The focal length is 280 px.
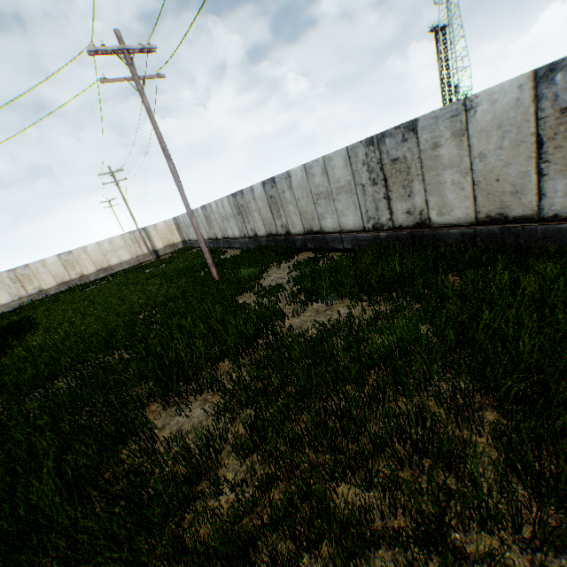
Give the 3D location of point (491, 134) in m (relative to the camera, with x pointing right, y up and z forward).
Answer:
(4.57, 3.28, 6.23)

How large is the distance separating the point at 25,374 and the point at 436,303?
40.7ft

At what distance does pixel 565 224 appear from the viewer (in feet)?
19.1

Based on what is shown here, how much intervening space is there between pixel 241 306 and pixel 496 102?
26.4 feet

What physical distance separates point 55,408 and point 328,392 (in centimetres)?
594

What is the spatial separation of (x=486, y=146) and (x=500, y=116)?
60 centimetres

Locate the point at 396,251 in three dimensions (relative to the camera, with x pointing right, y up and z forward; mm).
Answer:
(3561, 1019, 8938)

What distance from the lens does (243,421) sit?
423 cm

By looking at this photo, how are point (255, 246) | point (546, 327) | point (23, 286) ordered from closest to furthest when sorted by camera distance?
point (546, 327)
point (255, 246)
point (23, 286)

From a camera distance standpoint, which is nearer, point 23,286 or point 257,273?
point 257,273

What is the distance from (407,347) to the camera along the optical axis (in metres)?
4.72

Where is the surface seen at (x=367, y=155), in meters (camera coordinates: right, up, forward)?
(2.64, 4.04, 8.95)

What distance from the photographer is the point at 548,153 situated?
222 inches

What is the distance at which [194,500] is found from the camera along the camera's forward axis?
3.46 metres

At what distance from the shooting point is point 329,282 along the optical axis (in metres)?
7.93

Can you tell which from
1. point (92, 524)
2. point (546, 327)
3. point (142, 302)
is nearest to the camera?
point (92, 524)

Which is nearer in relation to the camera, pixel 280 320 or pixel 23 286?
pixel 280 320

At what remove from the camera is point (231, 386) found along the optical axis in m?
5.01

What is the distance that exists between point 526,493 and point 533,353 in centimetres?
165

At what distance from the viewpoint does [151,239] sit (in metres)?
33.0

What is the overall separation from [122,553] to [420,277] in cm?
687

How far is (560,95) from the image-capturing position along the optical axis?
519 cm

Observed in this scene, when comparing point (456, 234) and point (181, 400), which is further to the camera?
point (456, 234)
